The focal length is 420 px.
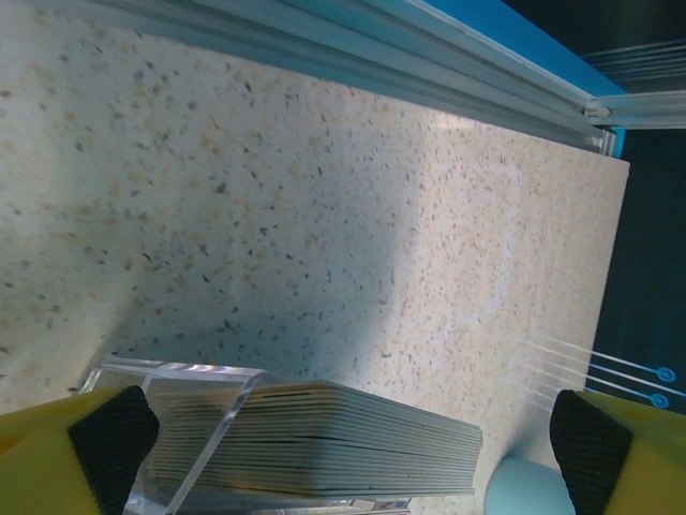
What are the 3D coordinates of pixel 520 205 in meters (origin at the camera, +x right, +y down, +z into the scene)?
(0.134, -0.039, 0.314)

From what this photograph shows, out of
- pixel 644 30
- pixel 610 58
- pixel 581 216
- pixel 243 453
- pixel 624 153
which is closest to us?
pixel 243 453

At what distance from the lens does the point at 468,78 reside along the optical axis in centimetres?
25.0

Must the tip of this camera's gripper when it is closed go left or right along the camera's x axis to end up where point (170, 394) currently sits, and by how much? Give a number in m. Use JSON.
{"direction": "left", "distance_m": 0.046}

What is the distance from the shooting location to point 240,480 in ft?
0.319

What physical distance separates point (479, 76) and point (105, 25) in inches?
8.70

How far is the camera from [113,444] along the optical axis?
8.1cm

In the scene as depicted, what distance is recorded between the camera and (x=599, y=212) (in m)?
0.474

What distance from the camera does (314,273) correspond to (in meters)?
0.177

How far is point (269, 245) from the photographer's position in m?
0.157

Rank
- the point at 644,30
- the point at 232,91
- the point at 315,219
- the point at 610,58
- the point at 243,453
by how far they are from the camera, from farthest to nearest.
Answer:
the point at 610,58 > the point at 644,30 > the point at 315,219 > the point at 232,91 > the point at 243,453

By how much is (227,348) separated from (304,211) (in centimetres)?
6.0

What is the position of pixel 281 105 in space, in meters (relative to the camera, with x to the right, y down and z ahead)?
(-0.022, -0.054, 0.149)

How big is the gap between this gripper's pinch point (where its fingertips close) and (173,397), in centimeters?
4.8

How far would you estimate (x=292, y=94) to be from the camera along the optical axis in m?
0.152

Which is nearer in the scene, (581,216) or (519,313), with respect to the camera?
(519,313)

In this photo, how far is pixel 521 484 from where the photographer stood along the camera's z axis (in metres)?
0.367

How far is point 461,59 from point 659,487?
238 mm

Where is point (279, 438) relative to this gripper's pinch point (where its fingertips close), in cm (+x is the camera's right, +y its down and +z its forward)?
(-1.6, 0.7, 0.1)

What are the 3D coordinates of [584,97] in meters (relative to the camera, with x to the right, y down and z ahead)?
(0.255, -0.169, 0.436)

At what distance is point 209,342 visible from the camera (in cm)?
14.7

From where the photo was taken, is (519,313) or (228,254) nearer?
(228,254)

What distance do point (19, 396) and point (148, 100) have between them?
0.087 m

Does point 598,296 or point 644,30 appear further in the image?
point 598,296

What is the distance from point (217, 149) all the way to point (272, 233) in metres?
0.037

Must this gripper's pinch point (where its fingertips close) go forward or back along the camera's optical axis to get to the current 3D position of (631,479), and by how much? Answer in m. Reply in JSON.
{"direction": "back", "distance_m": 0.025}

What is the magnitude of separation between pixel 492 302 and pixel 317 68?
220 mm
